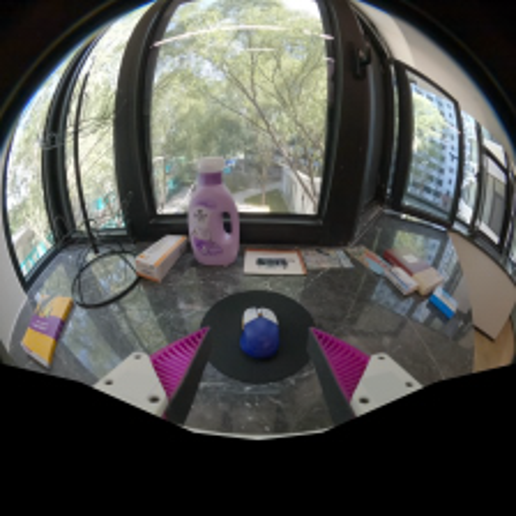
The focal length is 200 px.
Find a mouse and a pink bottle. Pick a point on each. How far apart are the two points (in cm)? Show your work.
Mouse: pixel (261, 328), depth ≈ 30.6 cm
Pink bottle: pixel (213, 245), depth ≈ 48.7 cm
Difference across the image ≈ 18.3 cm
Depth difference = 48.7 - 30.6 = 18.1 cm
Distance = √(difference across the image² + depth difference²) = √(18.3² + 18.1²) = 25.7 cm
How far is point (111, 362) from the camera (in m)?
0.250
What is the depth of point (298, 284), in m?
0.472
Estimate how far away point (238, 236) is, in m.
0.510
